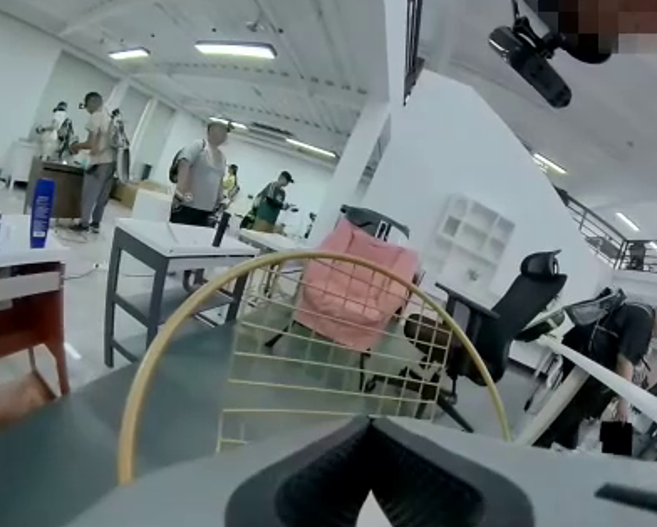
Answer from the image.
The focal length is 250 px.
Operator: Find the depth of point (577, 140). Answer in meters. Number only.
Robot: 4.518
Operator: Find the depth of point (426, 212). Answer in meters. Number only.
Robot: 3.345
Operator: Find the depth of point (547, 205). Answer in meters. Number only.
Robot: 2.890
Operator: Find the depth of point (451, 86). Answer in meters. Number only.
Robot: 3.241
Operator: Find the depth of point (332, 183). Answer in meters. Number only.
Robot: 2.793
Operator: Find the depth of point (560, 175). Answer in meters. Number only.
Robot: 5.148
